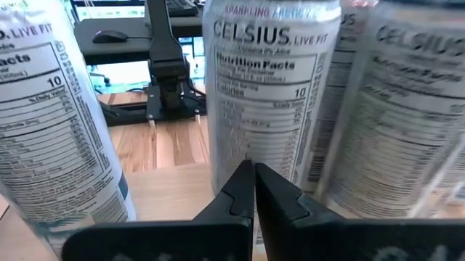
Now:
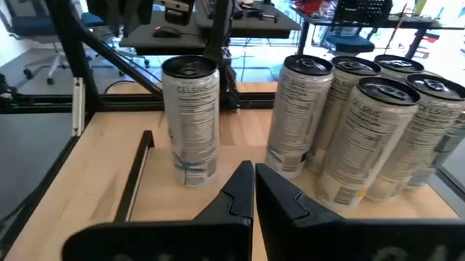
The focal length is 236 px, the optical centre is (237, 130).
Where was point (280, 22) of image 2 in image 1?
hidden
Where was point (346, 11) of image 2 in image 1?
hidden
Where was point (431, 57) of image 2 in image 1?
hidden
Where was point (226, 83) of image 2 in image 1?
[178, 82]
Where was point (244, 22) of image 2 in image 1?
[199, 20]
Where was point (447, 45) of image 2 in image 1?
hidden
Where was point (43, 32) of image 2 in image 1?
out of view
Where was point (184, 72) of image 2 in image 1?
moved
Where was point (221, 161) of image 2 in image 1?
[149, 195]
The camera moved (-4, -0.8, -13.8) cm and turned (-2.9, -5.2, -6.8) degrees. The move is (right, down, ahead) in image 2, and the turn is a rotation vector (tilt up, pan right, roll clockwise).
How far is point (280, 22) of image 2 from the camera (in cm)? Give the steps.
Match in image 1: hidden, so can't triangulate
Depth: about 106.0 cm
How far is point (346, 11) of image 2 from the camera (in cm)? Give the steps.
Match in image 1: hidden, so can't triangulate
Depth: about 205.7 cm
